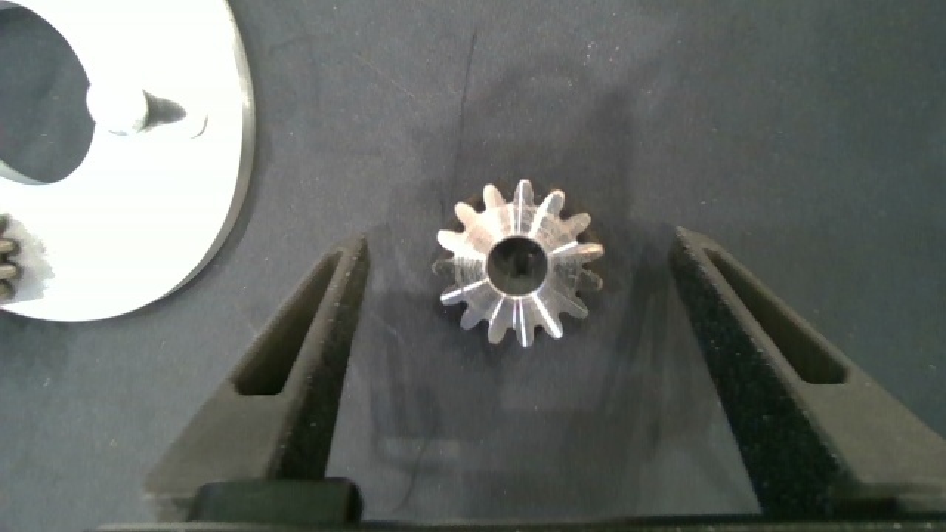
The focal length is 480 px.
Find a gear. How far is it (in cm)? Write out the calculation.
Position in the image: (513, 266)
Edge pixels: (514, 329), (521, 180)
Size in pixels = sqrt((521 - 514)^2 + (329 - 180)^2) = 149 px
Physical size: about 3.8 cm
Distance from the camera = focal length * physical size / size in pixels = 480 * 3.8 / 149 = 12.2 cm
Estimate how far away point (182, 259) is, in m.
0.146
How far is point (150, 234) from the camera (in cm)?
14.5
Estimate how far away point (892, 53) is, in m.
0.120
